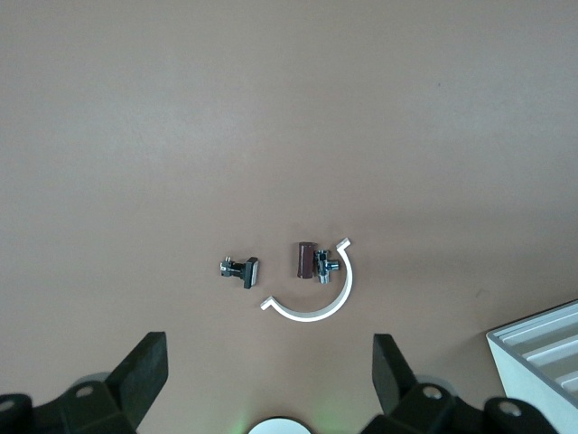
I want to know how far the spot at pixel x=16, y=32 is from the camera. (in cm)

57.3

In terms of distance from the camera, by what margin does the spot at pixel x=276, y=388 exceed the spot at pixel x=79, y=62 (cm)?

9.7

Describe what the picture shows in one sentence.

A robot gripper's dark fingers are over a plain beige surface holding two small metallic fittings and a thin white arc, with part of a white container at the right edge.

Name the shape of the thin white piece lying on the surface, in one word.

Curved

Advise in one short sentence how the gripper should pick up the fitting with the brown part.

Close the fingers gently around the sides of the brown part and lift straight up.

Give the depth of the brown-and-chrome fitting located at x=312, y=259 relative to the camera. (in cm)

61.5

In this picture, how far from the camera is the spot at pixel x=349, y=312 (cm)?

65.4

